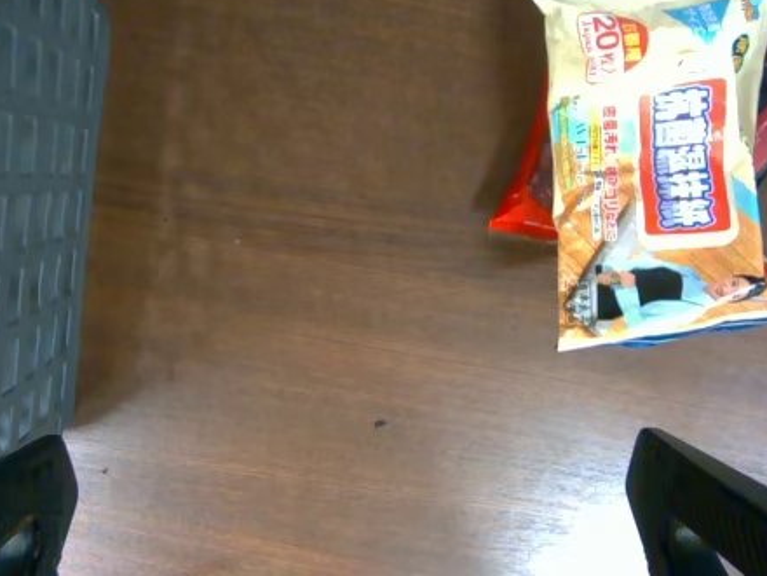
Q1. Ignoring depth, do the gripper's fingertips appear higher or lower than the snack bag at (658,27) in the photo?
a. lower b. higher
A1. a. lower

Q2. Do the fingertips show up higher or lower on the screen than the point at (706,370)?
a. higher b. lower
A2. b. lower

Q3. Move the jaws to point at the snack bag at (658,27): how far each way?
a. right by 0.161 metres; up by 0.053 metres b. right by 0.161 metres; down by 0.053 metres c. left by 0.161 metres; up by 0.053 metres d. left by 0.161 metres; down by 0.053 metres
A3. a. right by 0.161 metres; up by 0.053 metres

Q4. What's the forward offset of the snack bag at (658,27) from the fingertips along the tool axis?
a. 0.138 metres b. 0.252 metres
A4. b. 0.252 metres

